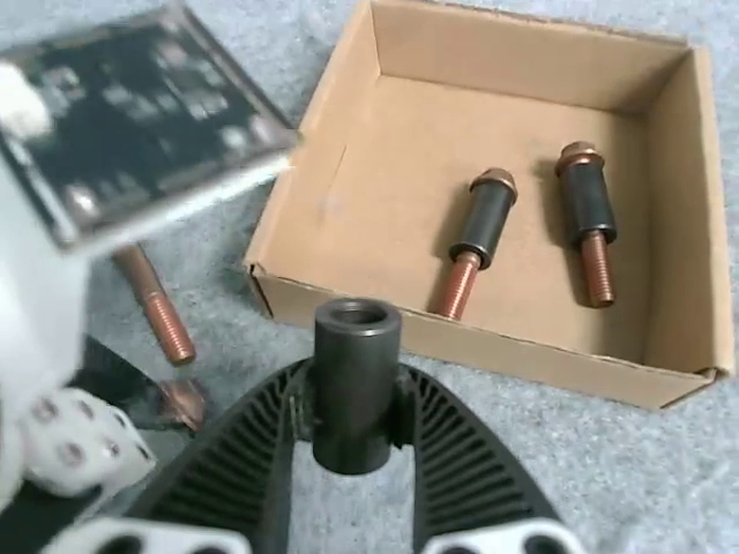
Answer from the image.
(1) Is the box located at (x=348, y=186) nearer the camera than the upright black sleeve located at (x=356, y=369), or is it the reverse? Use a full sentence.
Solution: Comparing the box located at (x=348, y=186) and the upright black sleeve located at (x=356, y=369), the smaller distance from the camera belongs to the upright black sleeve.
(2) Is the spot at (x=636, y=222) nearer the camera than the spot at (x=626, y=496), or is it the reverse? Use a full sentence.
Solution: Comparing the spot at (x=636, y=222) and the spot at (x=626, y=496), the smaller distance from the camera belongs to the spot at (x=626, y=496).
(3) Is the spot at (x=696, y=284) nearer the camera than the spot at (x=198, y=308), or is it the reverse? Use a full sentence.
Solution: Comparing the spot at (x=696, y=284) and the spot at (x=198, y=308), the smaller distance from the camera belongs to the spot at (x=696, y=284).
(4) Is the spot at (x=583, y=302) nearer the camera than the spot at (x=241, y=29), or is it the reverse? Use a full sentence.
Solution: Comparing the spot at (x=583, y=302) and the spot at (x=241, y=29), the smaller distance from the camera belongs to the spot at (x=583, y=302).
(5) What's the distance to the spot at (x=280, y=66) from the camera position? Use a full sentence.
Solution: The depth of the spot at (x=280, y=66) is 27.6 cm.
